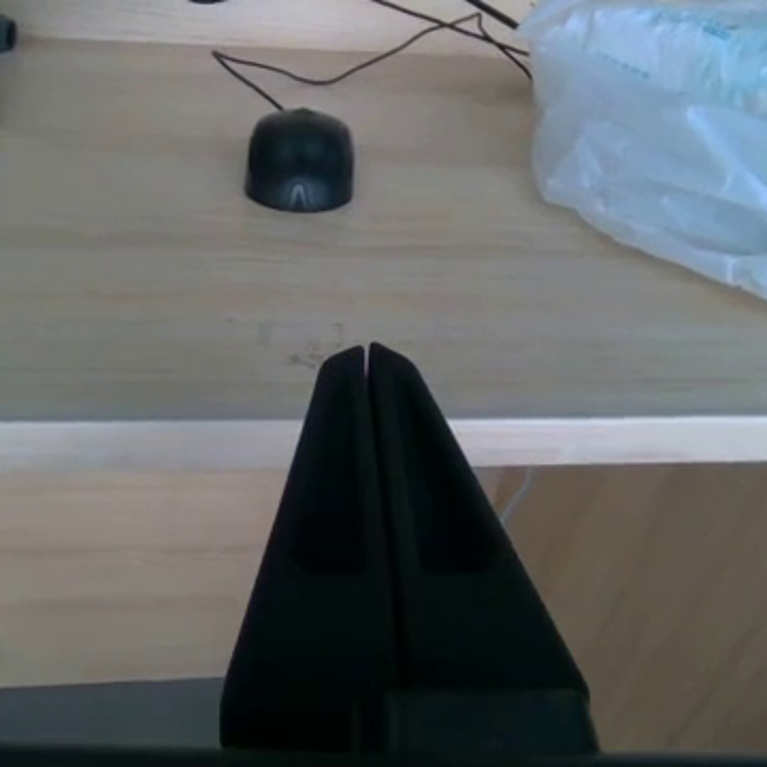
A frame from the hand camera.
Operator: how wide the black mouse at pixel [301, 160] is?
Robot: Around 2.0 inches.
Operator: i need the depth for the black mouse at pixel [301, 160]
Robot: Around 13.0 inches.
